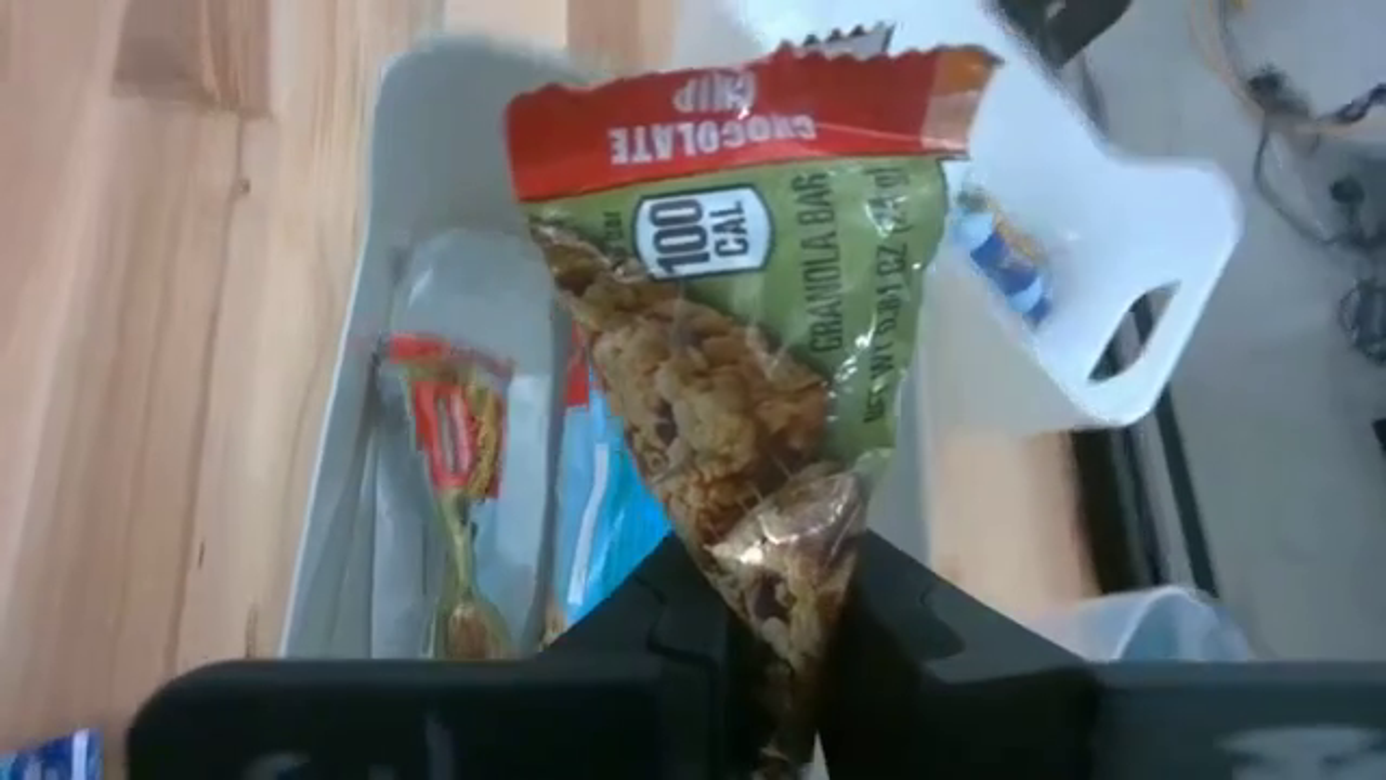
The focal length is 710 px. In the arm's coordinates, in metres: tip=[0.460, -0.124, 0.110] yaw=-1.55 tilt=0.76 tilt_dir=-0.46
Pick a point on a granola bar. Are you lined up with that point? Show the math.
Granola bar: at (726, 326)
Going straight down, the gripper lands at: (595, 554)
Gap right in the picture: about -0.024 m (as if seen from straight overhead; perspective puts the point's pixel right of the landing spot)
Gap up in the picture: about 0.013 m
Picture right, in the arm's axes = (cos(yaw), sin(yaw)) = (cos(-1.55), sin(-1.55)) = (0.021, -1.000)
Picture up, in the arm's axes = (-sin(yaw), cos(yaw)) = (1.000, 0.021)
Move = gap right * picture right + gap up * picture up = -0.024 * (0.021, -1.000) + 0.013 * (1.000, 0.021) = (0.012, 0.024) m
New position = tip + move = (0.460, -0.124) + (0.012, 0.024) = (0.472, -0.100) m
Distance to move = sqrt(0.012^2 + 0.024^2) = 0.027 m
Lined up (within 0.02 m)? 0.027 >= 0.02, so no
